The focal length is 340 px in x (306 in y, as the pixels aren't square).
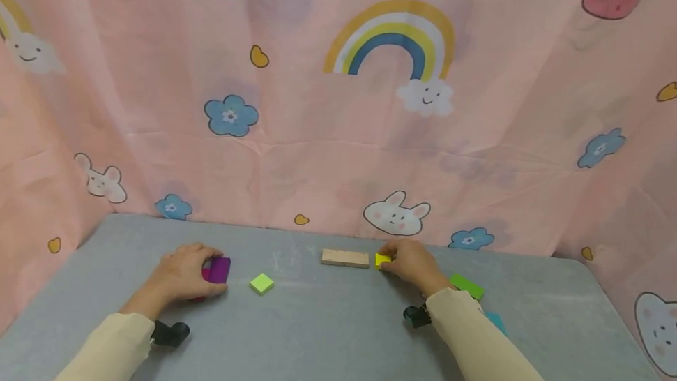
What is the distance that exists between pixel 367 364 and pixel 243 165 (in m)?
0.413

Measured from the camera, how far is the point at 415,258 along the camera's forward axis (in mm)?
557

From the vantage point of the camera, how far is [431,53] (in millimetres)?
465

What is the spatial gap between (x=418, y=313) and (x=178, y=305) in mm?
386

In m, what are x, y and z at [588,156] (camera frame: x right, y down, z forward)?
(0.410, -0.063, 0.571)

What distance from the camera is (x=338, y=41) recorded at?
1.524 ft

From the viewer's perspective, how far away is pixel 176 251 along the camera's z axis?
1.880ft

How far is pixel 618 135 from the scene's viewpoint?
1.842 ft

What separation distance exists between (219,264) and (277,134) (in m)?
0.286

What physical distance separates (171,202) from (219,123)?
23.9 centimetres

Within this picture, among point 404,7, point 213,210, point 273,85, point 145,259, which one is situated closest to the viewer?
point 404,7

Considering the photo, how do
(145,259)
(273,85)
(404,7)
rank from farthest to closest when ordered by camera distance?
(145,259) → (273,85) → (404,7)

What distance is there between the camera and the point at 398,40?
46.7cm

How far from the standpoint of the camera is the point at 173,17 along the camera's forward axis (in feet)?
1.454

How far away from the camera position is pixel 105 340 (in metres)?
0.392

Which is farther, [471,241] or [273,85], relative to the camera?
[471,241]

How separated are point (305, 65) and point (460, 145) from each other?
0.286 m

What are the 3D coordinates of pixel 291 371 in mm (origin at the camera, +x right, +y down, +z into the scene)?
(-68, 293, 488)

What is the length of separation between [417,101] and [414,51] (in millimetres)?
79

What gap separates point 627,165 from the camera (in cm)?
58.6

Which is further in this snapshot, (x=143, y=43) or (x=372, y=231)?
(x=372, y=231)

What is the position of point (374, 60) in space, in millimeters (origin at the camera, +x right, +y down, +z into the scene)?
(51, -205, 484)

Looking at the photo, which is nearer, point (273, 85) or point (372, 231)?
point (273, 85)
